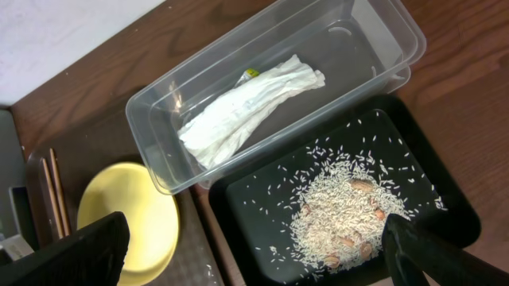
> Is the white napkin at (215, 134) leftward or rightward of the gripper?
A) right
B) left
B
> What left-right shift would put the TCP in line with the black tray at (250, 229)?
left: 4 mm
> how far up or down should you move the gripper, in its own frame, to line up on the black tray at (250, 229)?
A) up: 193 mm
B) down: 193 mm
B
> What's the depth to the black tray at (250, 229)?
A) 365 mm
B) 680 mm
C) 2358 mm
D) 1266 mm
A
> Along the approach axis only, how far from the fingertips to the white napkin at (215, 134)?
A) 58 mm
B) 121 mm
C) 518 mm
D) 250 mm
D
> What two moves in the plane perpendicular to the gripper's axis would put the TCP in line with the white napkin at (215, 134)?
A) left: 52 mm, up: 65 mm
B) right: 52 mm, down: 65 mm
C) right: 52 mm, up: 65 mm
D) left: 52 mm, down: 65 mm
D
